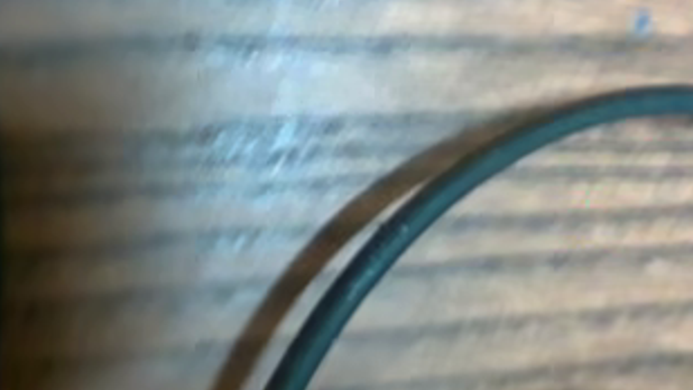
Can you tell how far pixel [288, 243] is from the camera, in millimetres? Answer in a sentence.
The z-distance from the camera to pixel [288, 243] is 97 mm.
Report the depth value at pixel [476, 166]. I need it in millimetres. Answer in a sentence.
The camera's distance to pixel [476, 166] comes out to 106 mm.
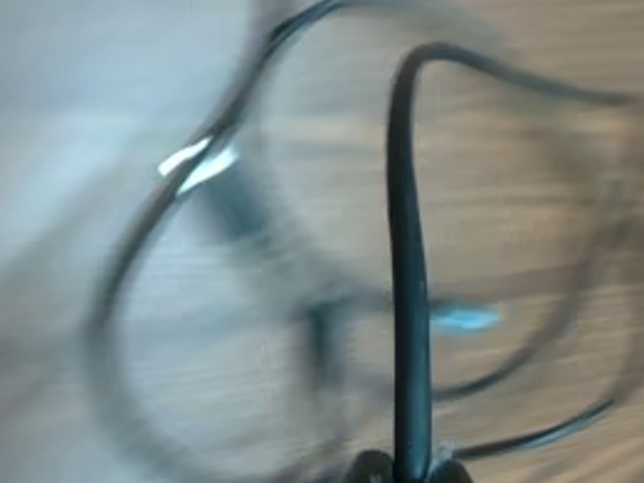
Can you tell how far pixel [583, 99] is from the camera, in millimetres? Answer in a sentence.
The z-distance from the camera to pixel [583, 99] is 374 mm.
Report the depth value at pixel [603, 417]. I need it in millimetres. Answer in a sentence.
The camera's distance to pixel [603, 417] comes out to 380 mm.
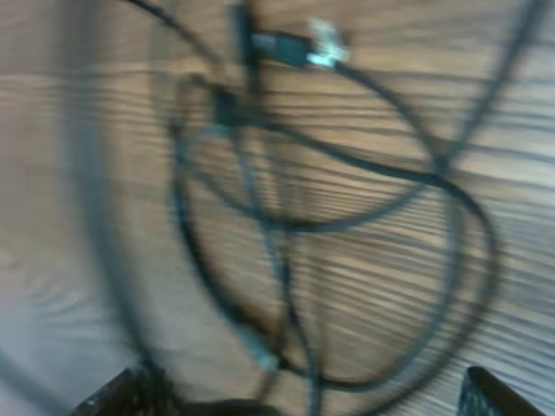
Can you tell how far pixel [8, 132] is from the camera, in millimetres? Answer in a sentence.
The z-distance from the camera to pixel [8, 132] is 458 mm.
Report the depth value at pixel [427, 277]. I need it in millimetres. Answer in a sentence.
The camera's distance to pixel [427, 277] comes out to 182 mm.
